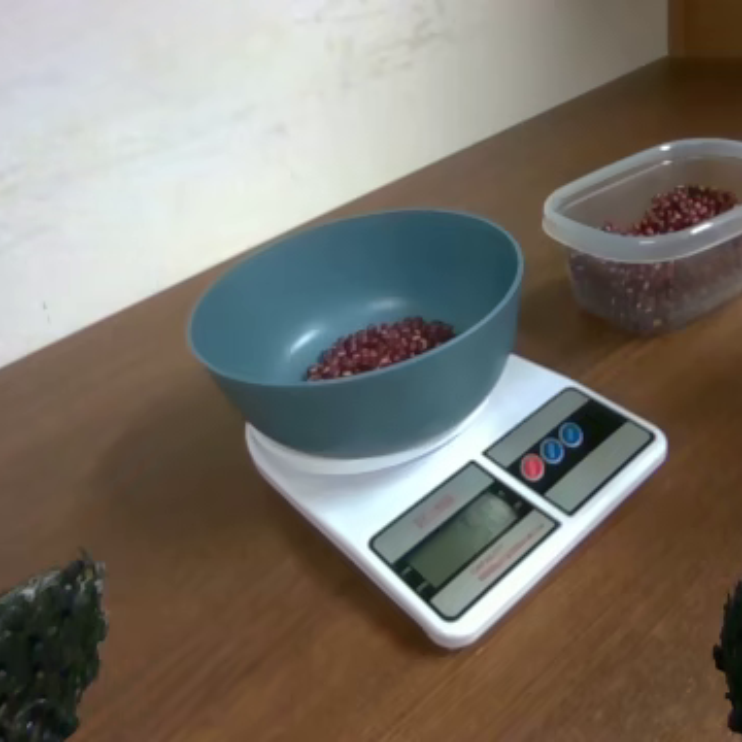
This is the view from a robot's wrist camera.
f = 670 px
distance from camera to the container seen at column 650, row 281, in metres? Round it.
0.39 m.
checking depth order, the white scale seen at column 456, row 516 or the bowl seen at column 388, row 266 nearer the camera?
The white scale.
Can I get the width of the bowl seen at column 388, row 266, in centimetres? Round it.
15 cm.
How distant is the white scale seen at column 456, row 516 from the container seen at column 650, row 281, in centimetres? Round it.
19 cm.
